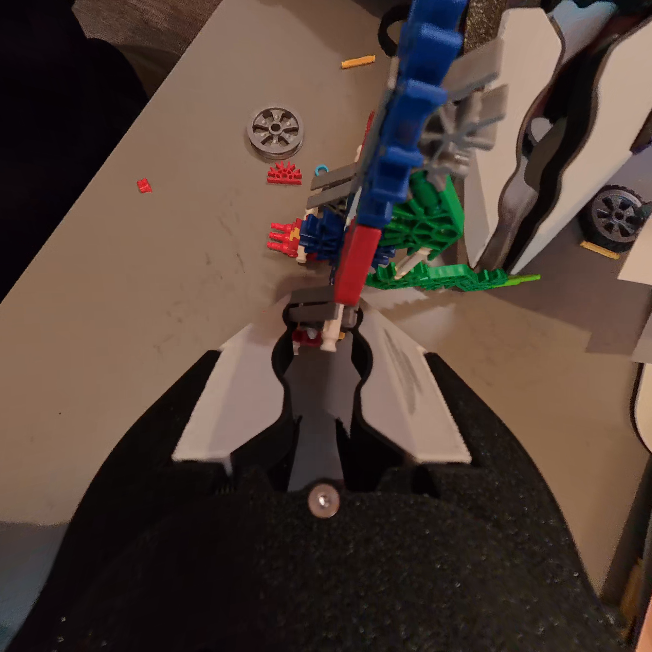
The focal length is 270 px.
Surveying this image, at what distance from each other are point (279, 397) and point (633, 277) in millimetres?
125

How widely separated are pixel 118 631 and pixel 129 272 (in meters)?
0.181

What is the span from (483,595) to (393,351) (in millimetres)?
63

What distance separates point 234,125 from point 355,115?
8.6cm

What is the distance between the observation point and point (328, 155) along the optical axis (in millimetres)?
190

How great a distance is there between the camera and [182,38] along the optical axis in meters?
1.074

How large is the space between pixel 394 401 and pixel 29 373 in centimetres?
21.0

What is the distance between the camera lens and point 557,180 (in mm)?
123

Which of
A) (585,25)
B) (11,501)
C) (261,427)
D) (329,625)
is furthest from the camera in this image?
(11,501)

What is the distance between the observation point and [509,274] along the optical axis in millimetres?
152

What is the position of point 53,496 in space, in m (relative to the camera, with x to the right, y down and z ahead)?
(-0.150, 0.094, 0.150)

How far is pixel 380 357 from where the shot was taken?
0.303 feet

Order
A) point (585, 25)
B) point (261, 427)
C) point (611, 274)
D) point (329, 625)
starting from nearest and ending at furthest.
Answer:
1. point (329, 625)
2. point (261, 427)
3. point (585, 25)
4. point (611, 274)

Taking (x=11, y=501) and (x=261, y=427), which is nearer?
(x=261, y=427)

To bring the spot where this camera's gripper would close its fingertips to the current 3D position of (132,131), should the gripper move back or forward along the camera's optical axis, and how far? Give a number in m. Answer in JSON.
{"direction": "forward", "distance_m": 0.033}

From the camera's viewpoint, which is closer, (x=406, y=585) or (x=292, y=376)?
(x=406, y=585)

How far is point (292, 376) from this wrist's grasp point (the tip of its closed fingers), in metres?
0.052

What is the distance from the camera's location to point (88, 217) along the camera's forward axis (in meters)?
0.176

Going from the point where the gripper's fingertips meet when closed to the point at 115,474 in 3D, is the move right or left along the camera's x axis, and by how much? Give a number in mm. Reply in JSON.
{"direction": "left", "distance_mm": 46}

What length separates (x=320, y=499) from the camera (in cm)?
5.4

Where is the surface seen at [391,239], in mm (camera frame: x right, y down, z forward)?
(25, -33, 103)

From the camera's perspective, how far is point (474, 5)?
0.103 m

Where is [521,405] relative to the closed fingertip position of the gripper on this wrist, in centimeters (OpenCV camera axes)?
(12.0, 6.4, 1.6)

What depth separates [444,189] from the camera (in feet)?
0.247

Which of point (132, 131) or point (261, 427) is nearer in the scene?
point (261, 427)

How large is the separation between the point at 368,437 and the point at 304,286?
0.120 m

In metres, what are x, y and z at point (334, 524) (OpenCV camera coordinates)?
(0.002, 0.035, 0.048)
